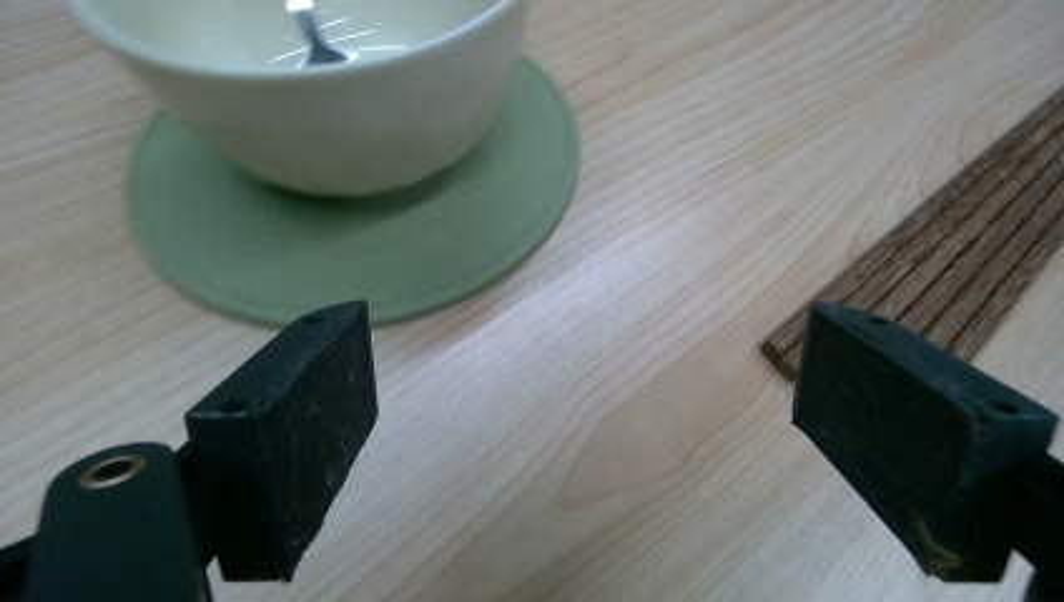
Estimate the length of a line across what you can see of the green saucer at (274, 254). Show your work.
Physical size ≈ 14.6 cm
Edges: (138, 238), (575, 174)
Apparent size = √((575 - 138)² + (238 - 174)²) = 442 px
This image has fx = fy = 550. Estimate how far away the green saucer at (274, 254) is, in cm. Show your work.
Depth = focal length · physical size / apparent size = 550 · 14.6 / 442 = 18.2 cm
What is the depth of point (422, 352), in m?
0.16
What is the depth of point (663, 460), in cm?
14.5
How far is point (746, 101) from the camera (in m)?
0.23
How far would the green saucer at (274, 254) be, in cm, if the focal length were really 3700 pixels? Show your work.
Depth = focal length · physical size / apparent size = 3700 · 14.6 / 442 = 122.2 cm
